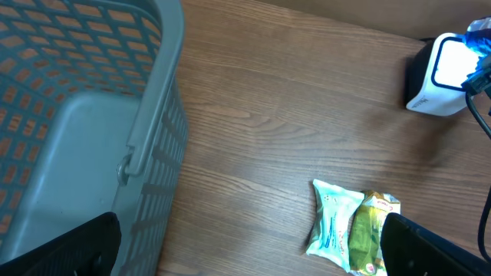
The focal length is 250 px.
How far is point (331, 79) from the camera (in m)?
0.498
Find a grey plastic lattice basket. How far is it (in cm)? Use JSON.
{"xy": [94, 123], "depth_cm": 45.6}
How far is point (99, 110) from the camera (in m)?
0.462
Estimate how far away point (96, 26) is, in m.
0.286
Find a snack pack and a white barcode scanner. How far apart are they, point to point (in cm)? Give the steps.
Snack pack: at (340, 200), depth ≈ 41.5 cm
White barcode scanner: at (440, 67), depth ≈ 42.6 cm
Gap across the image ≈ 28.8 cm
Depth gap = 42.6 − 41.5 = 1.1 cm
Straight-line distance = √(gap across the image² + depth gap²) = √(28.8² + 1.1²) = 28.8 cm
